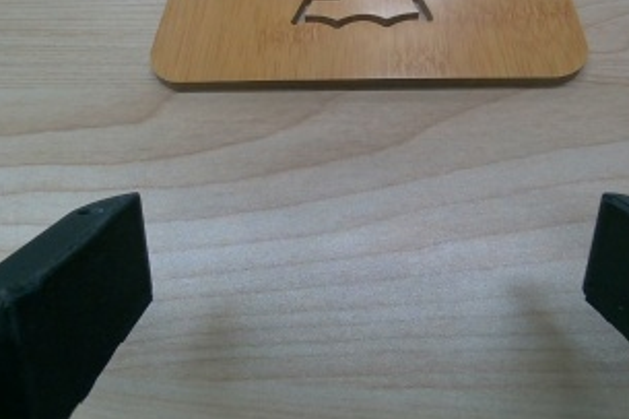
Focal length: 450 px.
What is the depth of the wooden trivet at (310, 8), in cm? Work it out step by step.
Real span ≈ 13.9 cm
Edges: (166, 8), (574, 8)
Span in pixels = 574 − 166 = 408 px
Distance = focal length × real span ÷ span in pixels = 450 × 13.9 ÷ 408 = 15.3 cm
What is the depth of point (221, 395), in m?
0.10
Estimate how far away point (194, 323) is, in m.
0.11
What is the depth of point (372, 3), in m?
0.15
